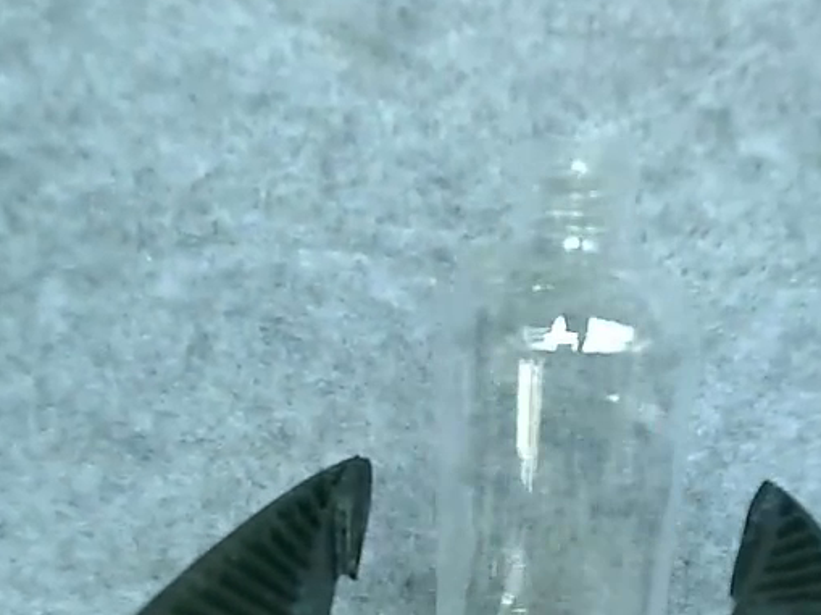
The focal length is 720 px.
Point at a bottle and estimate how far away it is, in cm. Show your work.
Position in the image: (568, 363)
Endpoints: (440, 435), (681, 438)
Size in the image = sqrt((681 - 440)^2 + (438 - 435)^2) = 241 px
Physical size: about 4.8 cm
Depth = focal length * physical size / size in the image = 720 * 4.8 / 241 = 14.3 cm
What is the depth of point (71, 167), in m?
0.127
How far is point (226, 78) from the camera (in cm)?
12.2
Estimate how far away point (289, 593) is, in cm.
9.9
